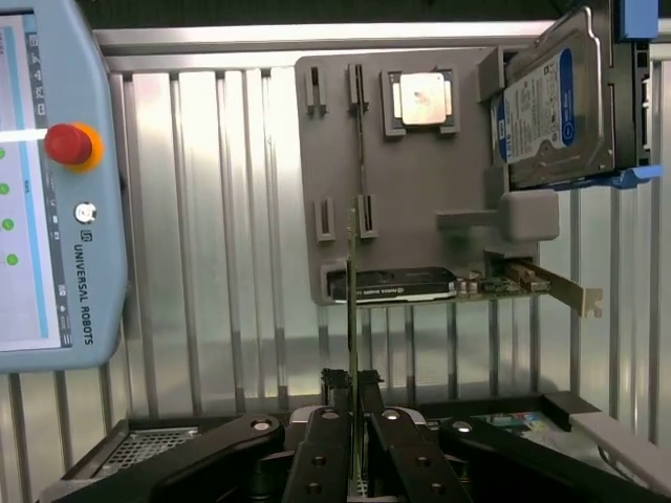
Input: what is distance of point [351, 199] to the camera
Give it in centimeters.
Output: Depth: 35.9 cm.
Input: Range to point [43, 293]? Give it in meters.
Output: Its depth is about 0.327 m.
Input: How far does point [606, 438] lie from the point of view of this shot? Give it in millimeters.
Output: That's 298 mm.
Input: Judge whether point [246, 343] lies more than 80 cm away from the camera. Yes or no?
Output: no
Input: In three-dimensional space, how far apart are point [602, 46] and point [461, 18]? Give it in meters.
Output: Best guess: 1.160 m.
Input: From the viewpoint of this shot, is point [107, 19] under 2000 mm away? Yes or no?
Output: yes
